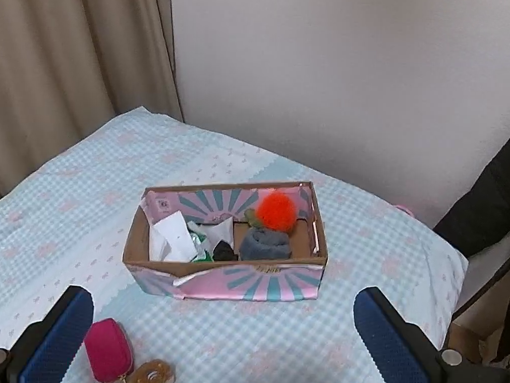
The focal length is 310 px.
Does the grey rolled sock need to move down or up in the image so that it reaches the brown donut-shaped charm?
Down
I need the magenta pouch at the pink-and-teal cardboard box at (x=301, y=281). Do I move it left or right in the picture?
Right
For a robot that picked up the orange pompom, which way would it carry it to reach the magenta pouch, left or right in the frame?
Left
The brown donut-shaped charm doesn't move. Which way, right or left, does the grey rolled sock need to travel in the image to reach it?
Left
